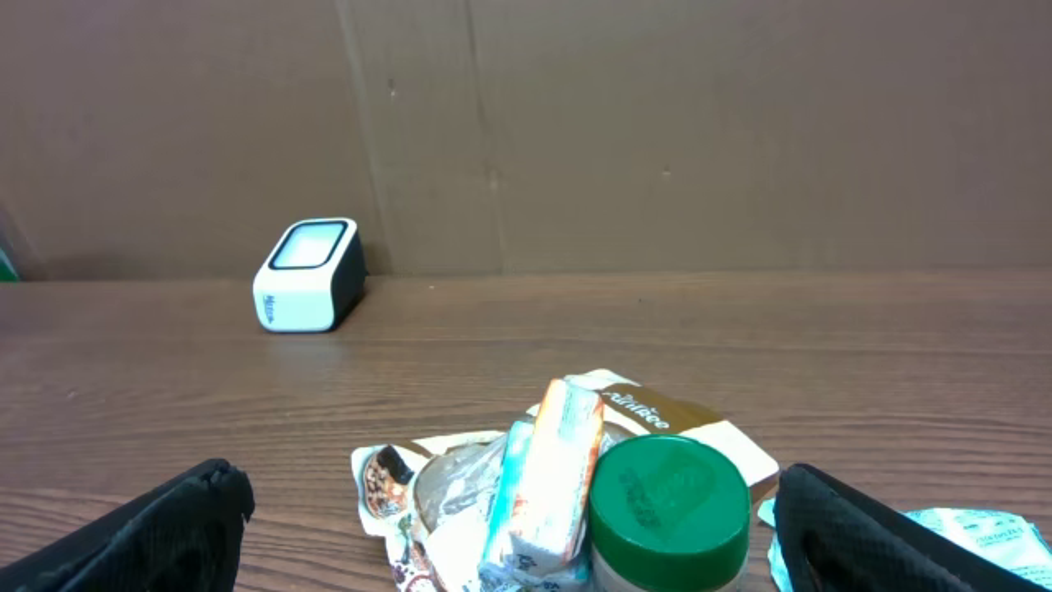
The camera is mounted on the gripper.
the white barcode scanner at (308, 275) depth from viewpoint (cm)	55
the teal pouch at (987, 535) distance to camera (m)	0.24
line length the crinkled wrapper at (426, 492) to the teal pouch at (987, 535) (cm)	27
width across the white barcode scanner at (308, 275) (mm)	119
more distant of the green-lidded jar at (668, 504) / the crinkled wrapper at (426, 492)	crinkled wrapper
